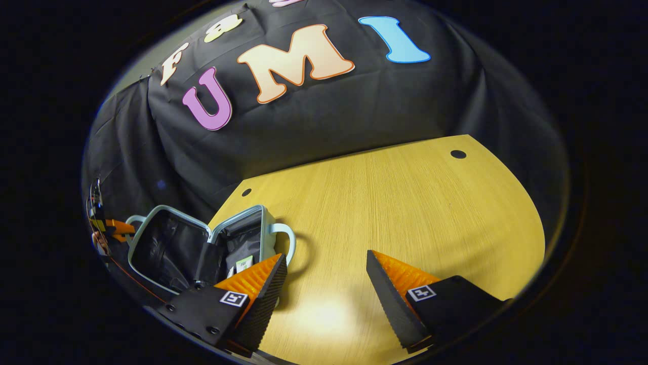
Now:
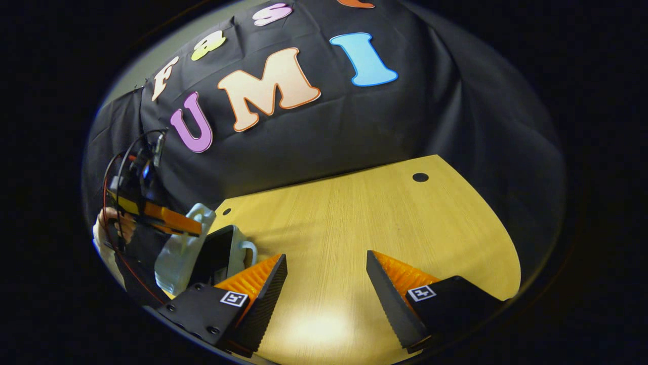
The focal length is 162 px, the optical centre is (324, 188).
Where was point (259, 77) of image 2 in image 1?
[285, 49]
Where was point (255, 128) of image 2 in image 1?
[282, 99]
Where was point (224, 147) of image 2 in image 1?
[244, 121]
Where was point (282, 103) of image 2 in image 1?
[313, 74]
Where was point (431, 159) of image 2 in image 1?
[464, 138]
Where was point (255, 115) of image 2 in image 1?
[282, 86]
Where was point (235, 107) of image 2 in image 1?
[258, 79]
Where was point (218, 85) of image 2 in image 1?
[239, 59]
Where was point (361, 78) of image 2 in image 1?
[395, 55]
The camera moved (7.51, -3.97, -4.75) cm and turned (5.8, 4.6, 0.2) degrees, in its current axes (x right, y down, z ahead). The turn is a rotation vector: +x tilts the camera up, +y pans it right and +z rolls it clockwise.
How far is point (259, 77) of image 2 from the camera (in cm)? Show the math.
Match in image 1: (285, 49)
Lens distortion: too large to triangulate
Depth by eye ~ 42.1 cm
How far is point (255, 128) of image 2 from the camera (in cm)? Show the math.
Match in image 1: (282, 99)
Lens distortion: too large to triangulate
Depth by eye ~ 53.0 cm
